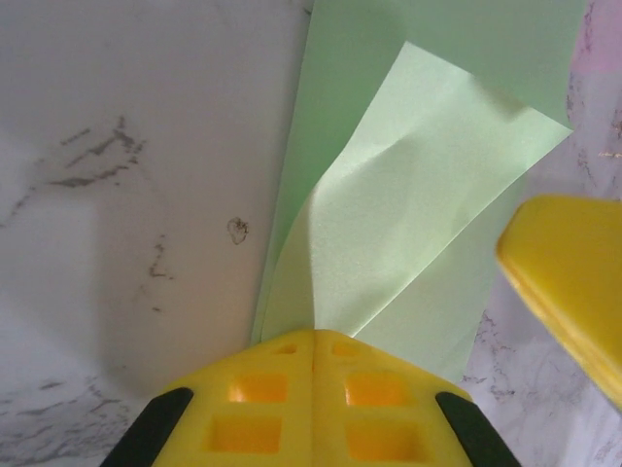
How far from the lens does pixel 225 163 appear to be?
0.067m

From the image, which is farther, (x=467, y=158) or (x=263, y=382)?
(x=467, y=158)

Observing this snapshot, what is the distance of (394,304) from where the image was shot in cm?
10.6

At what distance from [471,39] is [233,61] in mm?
64

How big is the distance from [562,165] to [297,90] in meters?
0.121

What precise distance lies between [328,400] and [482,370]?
0.121 metres

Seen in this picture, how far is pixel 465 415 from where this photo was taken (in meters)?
0.057

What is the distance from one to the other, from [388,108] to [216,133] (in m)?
0.040

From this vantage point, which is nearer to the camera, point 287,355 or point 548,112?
point 287,355

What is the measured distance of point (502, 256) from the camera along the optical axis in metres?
0.080

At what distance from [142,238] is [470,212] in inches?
3.68

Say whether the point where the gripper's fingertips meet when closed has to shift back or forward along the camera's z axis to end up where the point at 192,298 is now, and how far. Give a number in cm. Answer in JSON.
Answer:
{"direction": "back", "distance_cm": 2.4}

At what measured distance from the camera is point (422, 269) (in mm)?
109

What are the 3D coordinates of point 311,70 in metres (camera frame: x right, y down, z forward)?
(0.000, -0.030, 0.071)

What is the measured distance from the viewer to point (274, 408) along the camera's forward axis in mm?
58

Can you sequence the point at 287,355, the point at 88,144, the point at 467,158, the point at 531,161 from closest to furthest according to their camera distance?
the point at 88,144 < the point at 287,355 < the point at 467,158 < the point at 531,161

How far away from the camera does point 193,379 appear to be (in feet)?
0.218

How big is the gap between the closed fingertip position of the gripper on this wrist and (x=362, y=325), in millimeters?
15

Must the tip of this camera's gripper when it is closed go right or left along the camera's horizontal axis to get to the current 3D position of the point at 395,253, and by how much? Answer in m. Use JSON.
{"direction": "right", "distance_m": 0.021}

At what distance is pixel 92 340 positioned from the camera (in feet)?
0.207

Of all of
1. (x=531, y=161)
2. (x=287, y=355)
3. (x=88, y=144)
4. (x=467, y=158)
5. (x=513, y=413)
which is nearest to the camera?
(x=88, y=144)

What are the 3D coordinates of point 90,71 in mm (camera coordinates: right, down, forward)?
(-30, -22, 52)

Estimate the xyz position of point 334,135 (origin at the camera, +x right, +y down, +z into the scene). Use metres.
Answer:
(0.005, -0.020, 0.078)

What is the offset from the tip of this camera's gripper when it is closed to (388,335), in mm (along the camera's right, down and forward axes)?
(22, 0, 14)

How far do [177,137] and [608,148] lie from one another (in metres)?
0.184

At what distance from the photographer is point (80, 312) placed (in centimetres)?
6.1
